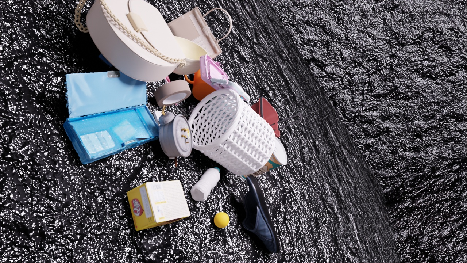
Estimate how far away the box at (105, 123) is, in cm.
71.1
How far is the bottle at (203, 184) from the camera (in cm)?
88.8
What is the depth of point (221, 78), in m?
0.94
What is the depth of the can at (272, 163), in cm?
109.6
